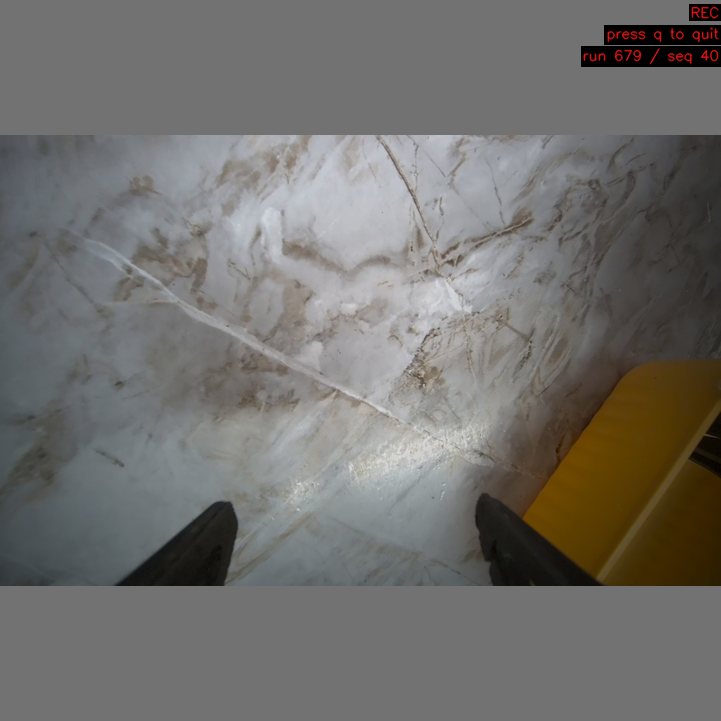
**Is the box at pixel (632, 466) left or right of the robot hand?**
Right.

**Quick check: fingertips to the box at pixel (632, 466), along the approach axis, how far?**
60 millimetres.

